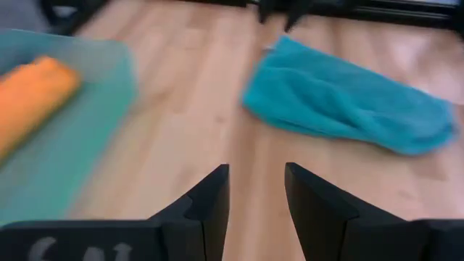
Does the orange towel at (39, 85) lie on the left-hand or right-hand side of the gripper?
Left
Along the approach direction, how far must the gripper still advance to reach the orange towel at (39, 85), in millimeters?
189 millimeters
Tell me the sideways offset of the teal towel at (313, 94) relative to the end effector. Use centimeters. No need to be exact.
9 centimeters to the right
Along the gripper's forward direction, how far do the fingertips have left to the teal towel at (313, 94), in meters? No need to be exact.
0.21 meters
